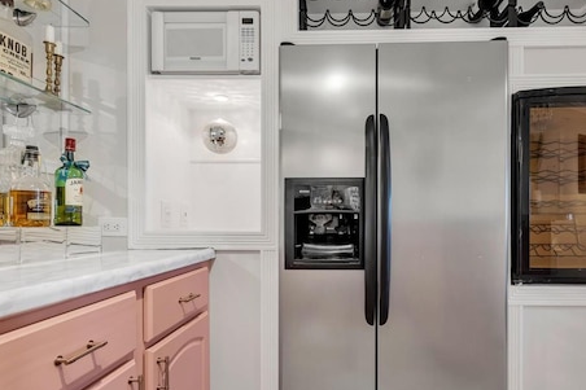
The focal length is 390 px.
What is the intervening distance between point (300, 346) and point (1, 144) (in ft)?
4.60

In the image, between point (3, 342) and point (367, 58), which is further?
point (367, 58)

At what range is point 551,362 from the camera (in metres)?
1.59

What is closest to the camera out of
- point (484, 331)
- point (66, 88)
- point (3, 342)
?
point (3, 342)

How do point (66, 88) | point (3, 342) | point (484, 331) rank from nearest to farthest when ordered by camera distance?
point (3, 342)
point (484, 331)
point (66, 88)

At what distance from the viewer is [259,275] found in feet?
5.92

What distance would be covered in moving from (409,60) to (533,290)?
1155 mm

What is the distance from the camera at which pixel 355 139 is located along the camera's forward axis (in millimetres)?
1700

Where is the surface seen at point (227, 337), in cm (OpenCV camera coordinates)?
(-30, 66, 180)

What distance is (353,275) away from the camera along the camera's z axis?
5.45 ft

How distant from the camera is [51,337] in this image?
0.84 metres

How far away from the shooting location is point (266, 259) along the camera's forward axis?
1.79 meters

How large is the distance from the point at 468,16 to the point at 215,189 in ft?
5.33

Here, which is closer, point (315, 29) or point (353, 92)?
point (353, 92)

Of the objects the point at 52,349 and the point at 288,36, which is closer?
the point at 52,349

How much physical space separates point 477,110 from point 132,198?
159 centimetres

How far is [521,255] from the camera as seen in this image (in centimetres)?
162

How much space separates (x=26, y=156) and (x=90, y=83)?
61 cm

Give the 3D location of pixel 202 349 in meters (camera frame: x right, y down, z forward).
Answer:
(-0.38, 0.66, 1.67)

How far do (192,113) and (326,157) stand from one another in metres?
0.99

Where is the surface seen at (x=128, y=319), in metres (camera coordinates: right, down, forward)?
(-0.46, 0.35, 1.13)

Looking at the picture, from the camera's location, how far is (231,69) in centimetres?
188

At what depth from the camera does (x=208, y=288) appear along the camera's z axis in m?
1.79
